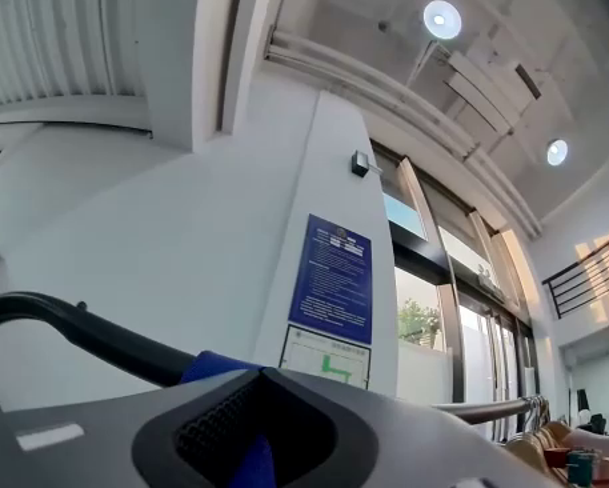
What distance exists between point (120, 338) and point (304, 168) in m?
1.04

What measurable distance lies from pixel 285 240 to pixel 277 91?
1.74 m

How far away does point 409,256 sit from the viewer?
56.87 inches

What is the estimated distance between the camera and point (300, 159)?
1094 millimetres

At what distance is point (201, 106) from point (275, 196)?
542mm

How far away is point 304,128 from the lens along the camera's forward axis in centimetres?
135.4

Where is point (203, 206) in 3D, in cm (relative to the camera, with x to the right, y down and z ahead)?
(-37.0, -15.0, 68.7)

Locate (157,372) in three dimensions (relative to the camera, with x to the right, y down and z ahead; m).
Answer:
(-0.086, 0.076, 0.085)

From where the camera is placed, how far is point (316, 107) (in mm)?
1720

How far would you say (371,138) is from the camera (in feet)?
9.07

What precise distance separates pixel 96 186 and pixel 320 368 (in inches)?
41.88

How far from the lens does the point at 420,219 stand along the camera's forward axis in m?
2.06

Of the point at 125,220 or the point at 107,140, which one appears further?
the point at 107,140

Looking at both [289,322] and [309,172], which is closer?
[289,322]

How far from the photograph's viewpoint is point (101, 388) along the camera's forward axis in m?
0.26

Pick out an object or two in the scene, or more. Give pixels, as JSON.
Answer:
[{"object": "pole", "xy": [52, 319]}]

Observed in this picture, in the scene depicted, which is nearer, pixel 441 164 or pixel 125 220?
pixel 125 220

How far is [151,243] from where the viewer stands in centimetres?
53.2
